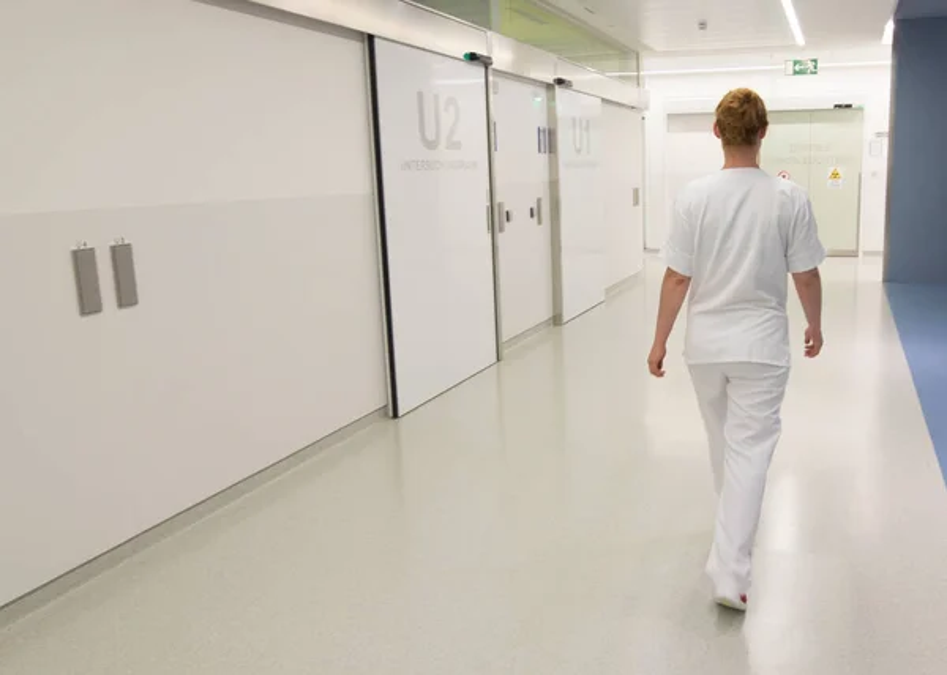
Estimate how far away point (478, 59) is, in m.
6.395
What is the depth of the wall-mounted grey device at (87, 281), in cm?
327.5
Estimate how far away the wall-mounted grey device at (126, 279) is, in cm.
344.9
